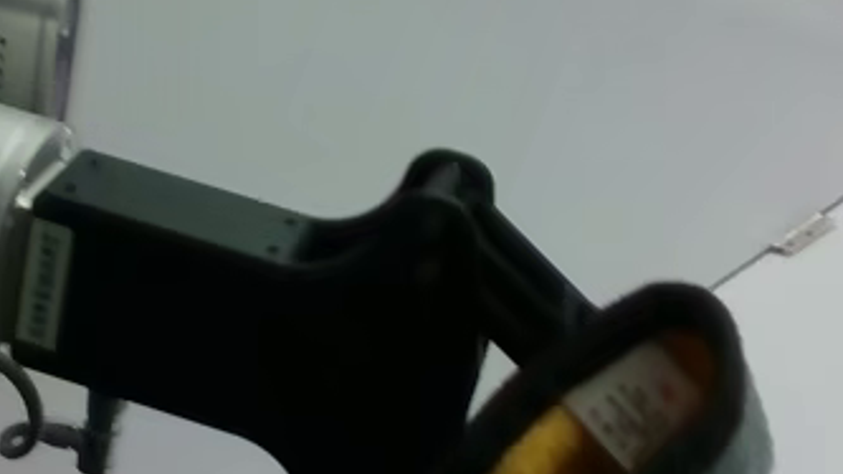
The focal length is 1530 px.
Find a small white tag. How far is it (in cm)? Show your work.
Location: (639, 401)
Edges: (595, 438), (674, 363)
Span in pixels = sqrt((674 - 595)^2 + (438 - 363)^2) = 109 px
Real span: about 1.8 cm
Depth = focal length * real span / span in pixels = 1530 * 1.8 / 109 = 25.3 cm
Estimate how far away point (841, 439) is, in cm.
82.1
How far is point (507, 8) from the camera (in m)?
0.845
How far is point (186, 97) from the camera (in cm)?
74.7
